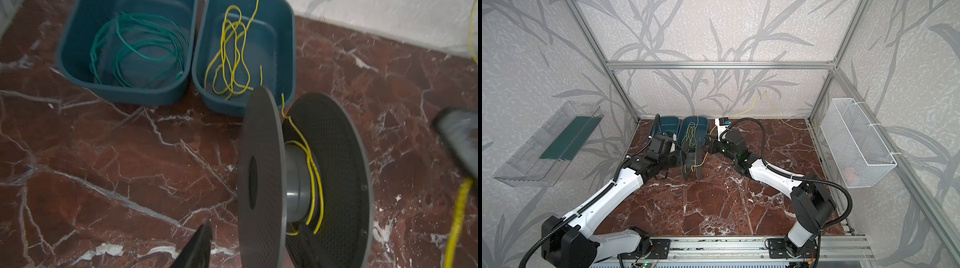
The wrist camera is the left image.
> Is the blue bin at (x=218, y=103) left or right of the robot hand?
Left.
> What's the approach-axis offset to the blue bin at (x=218, y=103) from the fingertips? A rough figure will do.
0.20 metres.
